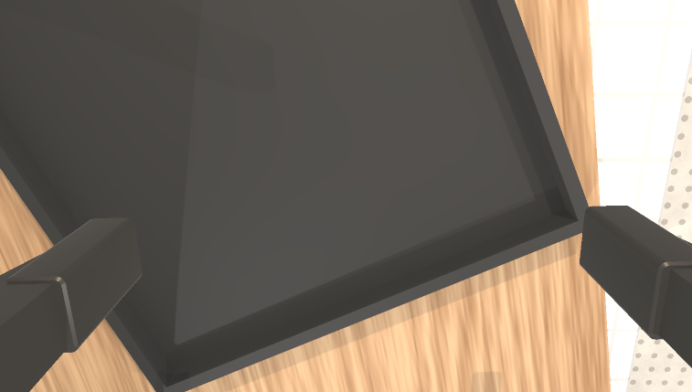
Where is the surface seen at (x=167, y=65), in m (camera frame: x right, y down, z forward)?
(-0.065, -0.048, 0.194)

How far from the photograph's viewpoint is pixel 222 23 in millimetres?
189

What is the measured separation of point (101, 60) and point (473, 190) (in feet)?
0.484

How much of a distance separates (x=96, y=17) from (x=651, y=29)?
19.9 centimetres

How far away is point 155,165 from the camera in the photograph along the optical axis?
207 millimetres

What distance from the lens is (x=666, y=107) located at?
197mm

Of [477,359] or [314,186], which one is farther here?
[477,359]

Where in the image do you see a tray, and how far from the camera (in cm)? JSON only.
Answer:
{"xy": [271, 143], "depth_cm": 20.2}

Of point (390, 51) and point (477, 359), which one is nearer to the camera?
point (390, 51)

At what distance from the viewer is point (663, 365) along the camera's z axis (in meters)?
1.021

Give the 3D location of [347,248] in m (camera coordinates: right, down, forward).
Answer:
(0.001, 0.022, 0.215)

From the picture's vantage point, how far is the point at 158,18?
0.621 ft

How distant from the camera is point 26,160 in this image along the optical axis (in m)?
0.203

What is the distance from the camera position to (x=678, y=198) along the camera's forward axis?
91.4 centimetres

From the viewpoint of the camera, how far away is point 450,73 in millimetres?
191

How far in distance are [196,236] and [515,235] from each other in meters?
0.127
